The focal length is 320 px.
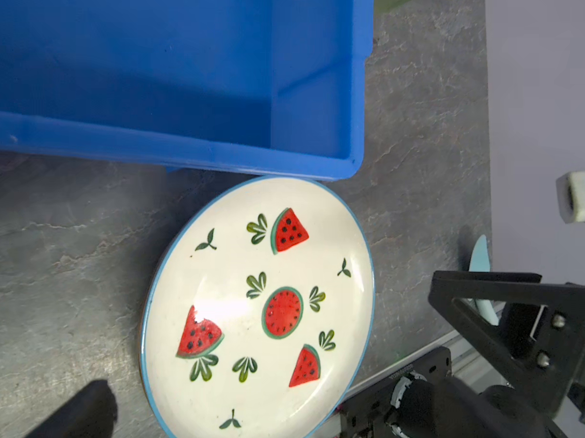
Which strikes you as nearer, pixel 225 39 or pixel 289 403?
pixel 225 39

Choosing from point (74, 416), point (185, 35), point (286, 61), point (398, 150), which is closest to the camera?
point (74, 416)

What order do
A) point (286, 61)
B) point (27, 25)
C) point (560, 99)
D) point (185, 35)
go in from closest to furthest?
point (27, 25)
point (185, 35)
point (286, 61)
point (560, 99)

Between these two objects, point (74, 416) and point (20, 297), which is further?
point (20, 297)

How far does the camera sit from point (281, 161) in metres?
0.183

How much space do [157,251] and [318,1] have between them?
8.25 inches

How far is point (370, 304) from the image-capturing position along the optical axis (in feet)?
1.028

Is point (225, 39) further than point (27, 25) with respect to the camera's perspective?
Yes

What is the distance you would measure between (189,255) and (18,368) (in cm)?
12.1

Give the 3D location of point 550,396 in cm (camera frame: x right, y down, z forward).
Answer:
(13.2, 8.6, 18.1)

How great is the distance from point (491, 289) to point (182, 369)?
202 mm

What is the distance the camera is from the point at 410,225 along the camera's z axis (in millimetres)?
419

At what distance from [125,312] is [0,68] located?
16.0 cm

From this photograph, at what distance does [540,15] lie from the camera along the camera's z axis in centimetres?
49.7

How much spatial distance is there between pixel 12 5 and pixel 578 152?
0.645 metres

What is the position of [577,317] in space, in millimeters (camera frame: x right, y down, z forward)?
(144, 47, 180)

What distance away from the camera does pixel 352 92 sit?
0.215 m

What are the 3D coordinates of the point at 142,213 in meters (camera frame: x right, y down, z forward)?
(-0.110, -0.004, 0.229)

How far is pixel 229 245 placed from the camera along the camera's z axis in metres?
0.235

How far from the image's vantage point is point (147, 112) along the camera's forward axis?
0.725ft

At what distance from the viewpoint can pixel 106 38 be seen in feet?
0.667

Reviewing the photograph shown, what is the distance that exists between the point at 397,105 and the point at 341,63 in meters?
0.200

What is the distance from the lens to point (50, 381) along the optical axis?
19.9 cm
